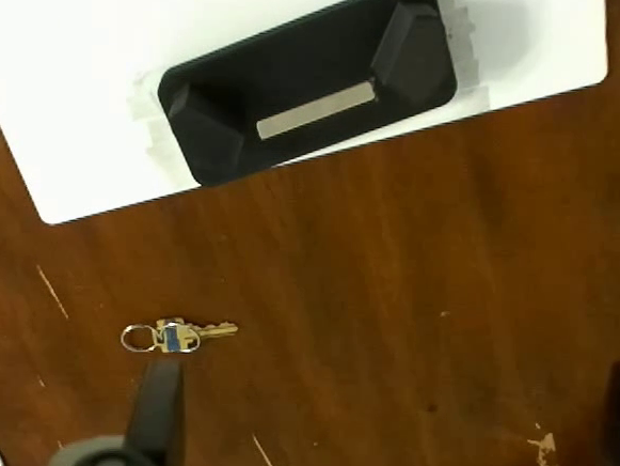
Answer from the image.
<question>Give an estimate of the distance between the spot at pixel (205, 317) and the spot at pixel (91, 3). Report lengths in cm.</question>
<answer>18.3 cm.</answer>
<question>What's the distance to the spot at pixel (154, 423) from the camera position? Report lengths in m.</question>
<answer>0.126 m.</answer>
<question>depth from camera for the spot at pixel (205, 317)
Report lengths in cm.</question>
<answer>45.7 cm.</answer>
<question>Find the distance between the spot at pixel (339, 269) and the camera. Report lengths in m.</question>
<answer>0.450 m.</answer>
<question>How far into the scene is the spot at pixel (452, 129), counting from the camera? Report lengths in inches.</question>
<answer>16.5 in.</answer>
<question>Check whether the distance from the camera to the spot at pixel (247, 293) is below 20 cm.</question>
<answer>No.</answer>
